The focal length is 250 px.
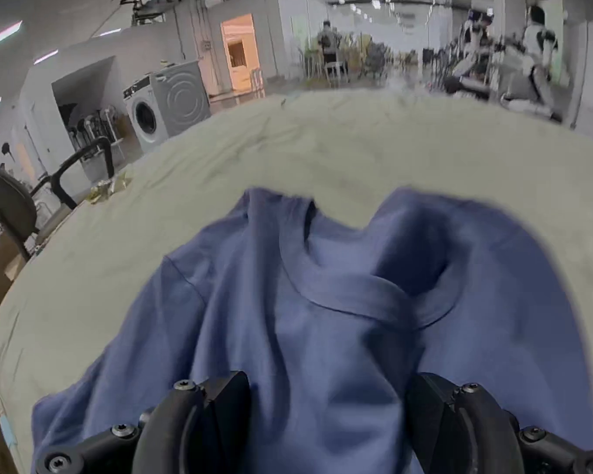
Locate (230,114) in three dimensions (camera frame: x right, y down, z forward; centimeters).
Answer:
(-18.8, -34.0, 63.2)

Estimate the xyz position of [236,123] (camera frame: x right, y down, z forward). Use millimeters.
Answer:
(-139, -258, 523)

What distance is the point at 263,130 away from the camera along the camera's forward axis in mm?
419

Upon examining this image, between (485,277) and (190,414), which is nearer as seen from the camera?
(190,414)

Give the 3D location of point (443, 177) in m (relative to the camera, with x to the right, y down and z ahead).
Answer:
(0.139, -0.061, 0.207)

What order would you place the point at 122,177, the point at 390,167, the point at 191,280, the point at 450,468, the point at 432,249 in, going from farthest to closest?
1. the point at 122,177
2. the point at 390,167
3. the point at 191,280
4. the point at 432,249
5. the point at 450,468

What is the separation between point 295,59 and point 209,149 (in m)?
6.59

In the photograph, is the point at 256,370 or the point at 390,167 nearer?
the point at 256,370

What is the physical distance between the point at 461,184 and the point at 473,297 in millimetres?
115

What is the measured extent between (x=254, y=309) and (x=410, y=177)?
0.18m

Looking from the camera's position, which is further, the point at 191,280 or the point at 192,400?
the point at 191,280

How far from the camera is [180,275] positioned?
0.19 metres

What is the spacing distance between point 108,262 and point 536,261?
1.347 ft

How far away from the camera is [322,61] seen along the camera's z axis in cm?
475.8

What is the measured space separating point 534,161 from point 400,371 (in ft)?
1.09

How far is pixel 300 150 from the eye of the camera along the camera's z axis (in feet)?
1.02

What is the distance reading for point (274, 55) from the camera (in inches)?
209.64

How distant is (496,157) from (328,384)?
314 mm

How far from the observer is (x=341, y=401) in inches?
3.90

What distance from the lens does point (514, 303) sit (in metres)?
0.12

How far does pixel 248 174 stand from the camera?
0.937 ft

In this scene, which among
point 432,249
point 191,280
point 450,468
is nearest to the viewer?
point 450,468

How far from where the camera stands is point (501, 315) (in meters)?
0.12
